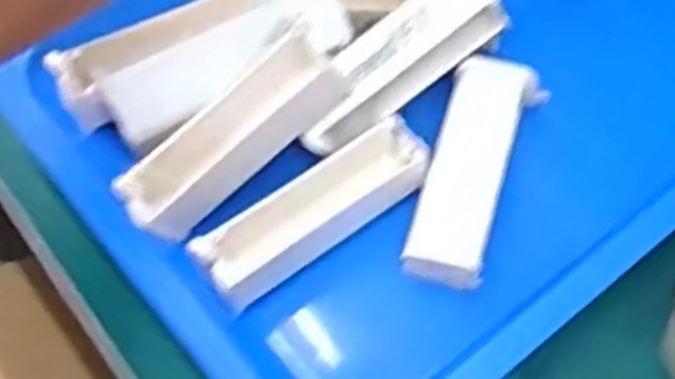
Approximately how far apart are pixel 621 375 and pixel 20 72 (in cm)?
29.2

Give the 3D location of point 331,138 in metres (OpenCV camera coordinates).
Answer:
(-0.001, -0.022, 0.419)

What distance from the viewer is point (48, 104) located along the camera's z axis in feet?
1.441

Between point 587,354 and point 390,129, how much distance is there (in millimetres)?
129

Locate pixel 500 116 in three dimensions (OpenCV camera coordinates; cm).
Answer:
(7.2, -3.2, 41.1)

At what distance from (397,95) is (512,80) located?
0.051 meters

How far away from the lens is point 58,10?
0.355 metres

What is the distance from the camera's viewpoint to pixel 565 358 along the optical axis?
385 mm

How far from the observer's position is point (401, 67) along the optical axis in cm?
41.5

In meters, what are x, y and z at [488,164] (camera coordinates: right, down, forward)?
(0.066, -0.011, 0.407)

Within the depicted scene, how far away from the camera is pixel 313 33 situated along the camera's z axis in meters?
0.421

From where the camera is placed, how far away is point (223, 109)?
410mm

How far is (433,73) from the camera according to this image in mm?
423

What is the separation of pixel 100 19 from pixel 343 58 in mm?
115

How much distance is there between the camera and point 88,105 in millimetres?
436

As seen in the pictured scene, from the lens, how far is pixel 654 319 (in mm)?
386
